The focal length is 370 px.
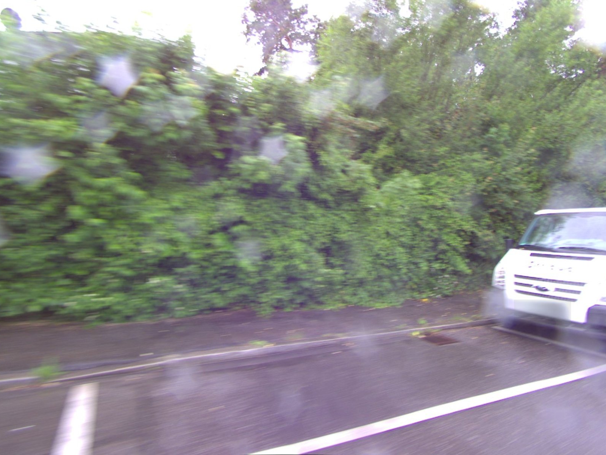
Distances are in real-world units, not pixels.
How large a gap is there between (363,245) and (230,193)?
2.84 meters

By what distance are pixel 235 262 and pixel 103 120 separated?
2.73 meters

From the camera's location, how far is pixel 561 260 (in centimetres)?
532

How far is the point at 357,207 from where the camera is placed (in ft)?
24.9

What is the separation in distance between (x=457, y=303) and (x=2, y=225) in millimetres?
8545

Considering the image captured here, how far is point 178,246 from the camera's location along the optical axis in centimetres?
548

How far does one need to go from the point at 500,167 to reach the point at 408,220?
2.26 meters

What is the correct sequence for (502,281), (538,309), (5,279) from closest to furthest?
(5,279), (538,309), (502,281)

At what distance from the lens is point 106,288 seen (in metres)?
5.05

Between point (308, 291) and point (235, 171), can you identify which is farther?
point (308, 291)

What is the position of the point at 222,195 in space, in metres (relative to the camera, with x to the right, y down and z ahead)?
(-1.32, -0.50, 6.07)

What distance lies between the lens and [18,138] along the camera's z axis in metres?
4.57

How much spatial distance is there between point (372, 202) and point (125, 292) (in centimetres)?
462

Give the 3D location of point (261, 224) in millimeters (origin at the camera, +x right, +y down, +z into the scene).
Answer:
(-706, -54, 6329)

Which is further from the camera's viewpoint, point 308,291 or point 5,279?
point 308,291

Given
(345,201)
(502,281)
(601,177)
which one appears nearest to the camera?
(502,281)

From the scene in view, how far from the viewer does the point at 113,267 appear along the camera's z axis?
4926 mm

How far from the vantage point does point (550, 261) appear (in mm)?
5390

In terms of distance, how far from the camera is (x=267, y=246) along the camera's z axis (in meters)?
6.30

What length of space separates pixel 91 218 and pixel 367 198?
473 cm

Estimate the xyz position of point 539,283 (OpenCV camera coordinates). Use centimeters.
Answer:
(327, 75, 530)

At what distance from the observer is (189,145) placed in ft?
18.9
